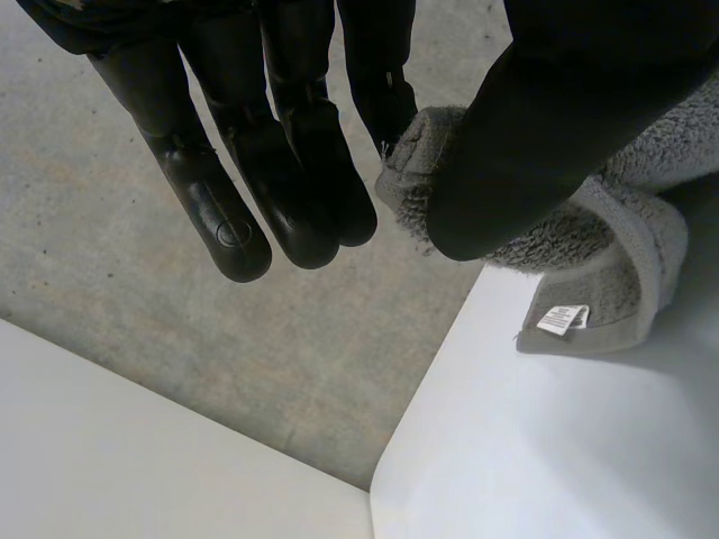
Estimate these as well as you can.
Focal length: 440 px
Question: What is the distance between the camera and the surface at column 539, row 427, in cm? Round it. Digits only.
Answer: 33

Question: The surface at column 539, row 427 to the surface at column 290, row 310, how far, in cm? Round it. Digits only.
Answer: 39

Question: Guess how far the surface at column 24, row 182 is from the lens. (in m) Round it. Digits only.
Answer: 0.60

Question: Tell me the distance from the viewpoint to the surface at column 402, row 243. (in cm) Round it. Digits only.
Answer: 64

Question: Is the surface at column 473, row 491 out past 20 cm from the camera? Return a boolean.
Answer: true

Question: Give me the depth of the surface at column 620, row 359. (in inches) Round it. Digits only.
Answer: 11

